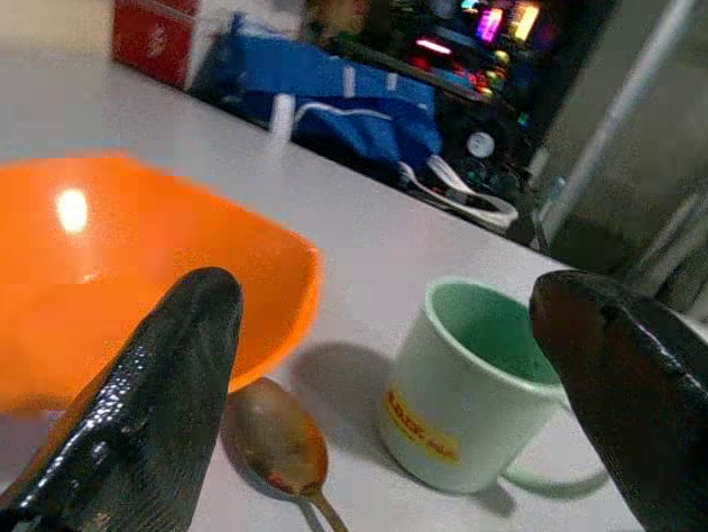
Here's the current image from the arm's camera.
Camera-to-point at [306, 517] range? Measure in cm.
The point at [306, 517] sits about 18.4 cm away.

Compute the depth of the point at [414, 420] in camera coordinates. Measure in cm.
Maybe 21.1 cm.

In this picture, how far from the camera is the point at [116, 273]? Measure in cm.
It's roughly 26.7 cm from the lens.

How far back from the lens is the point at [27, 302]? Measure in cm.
About 22.9 cm from the camera.

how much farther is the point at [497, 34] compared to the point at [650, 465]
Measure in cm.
Looks like 97.0 cm.

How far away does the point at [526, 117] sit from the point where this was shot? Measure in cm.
Somewhere near 102.7 cm.

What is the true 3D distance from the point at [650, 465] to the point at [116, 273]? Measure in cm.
Close to 27.3 cm.

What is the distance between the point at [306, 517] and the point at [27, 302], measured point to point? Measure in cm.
My estimate is 17.5 cm.

